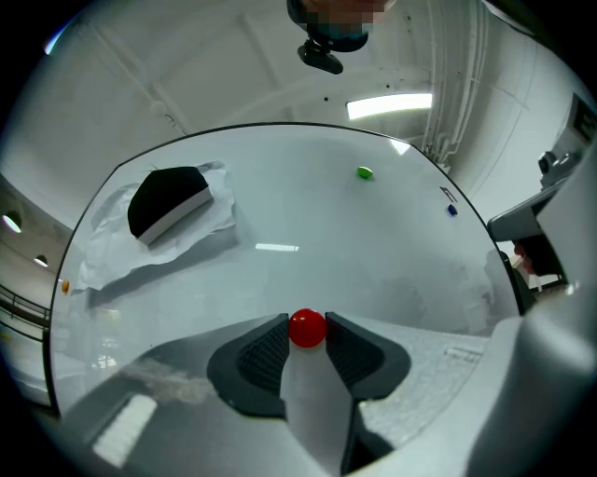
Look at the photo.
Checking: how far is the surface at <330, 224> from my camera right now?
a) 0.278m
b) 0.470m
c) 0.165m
c) 0.165m

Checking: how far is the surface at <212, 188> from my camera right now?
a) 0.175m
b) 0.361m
a) 0.175m

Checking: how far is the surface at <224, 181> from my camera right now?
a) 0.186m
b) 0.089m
a) 0.186m

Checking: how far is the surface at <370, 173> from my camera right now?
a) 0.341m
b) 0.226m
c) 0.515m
b) 0.226m

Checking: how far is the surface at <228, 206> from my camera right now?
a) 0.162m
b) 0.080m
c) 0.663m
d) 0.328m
a) 0.162m

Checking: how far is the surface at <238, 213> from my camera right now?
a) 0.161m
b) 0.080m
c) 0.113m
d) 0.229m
a) 0.161m

